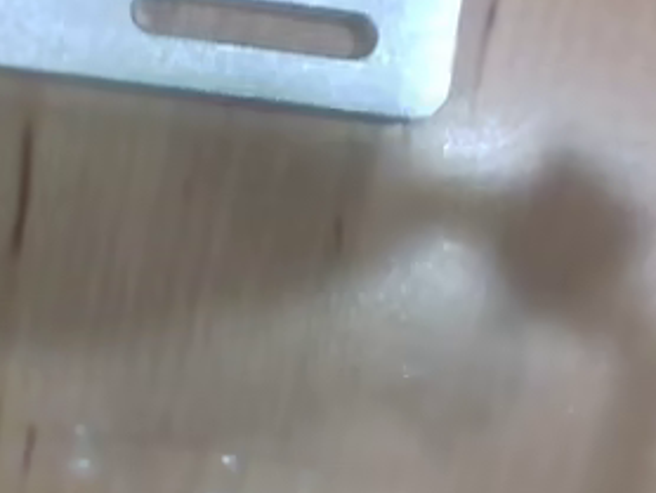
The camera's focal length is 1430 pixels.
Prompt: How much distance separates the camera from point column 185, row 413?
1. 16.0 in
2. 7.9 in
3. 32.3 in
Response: 2.

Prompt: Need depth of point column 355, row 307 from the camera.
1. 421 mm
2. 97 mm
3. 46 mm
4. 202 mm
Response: 4.

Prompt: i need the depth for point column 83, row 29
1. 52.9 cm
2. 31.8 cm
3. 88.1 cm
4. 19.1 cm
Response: 4.

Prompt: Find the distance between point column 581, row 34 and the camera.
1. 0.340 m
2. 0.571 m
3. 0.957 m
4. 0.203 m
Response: 4.

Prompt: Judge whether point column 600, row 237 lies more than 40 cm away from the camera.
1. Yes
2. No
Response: 2.

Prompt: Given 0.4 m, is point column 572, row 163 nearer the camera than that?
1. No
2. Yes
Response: 2.

